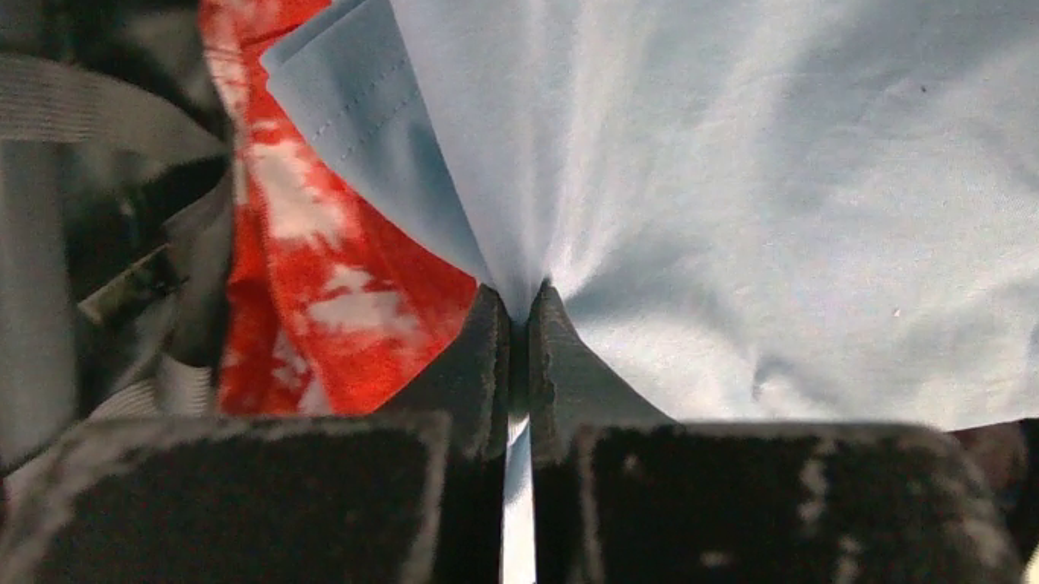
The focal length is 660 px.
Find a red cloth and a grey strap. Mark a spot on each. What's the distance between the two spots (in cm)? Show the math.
Red cloth: pixel (347, 303), depth ≈ 23.1 cm
Grey strap: pixel (6, 96), depth ≈ 17.1 cm
Gap across the image ≈ 9.6 cm
Depth gap = 23.1 − 17.1 = 6.0 cm
Straight-line distance = √(gap across the image² + depth gap²) = √(9.6² + 6.0²) = 11.3 cm
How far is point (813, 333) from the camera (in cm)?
20.4
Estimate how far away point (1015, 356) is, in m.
0.21
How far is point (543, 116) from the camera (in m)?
0.14
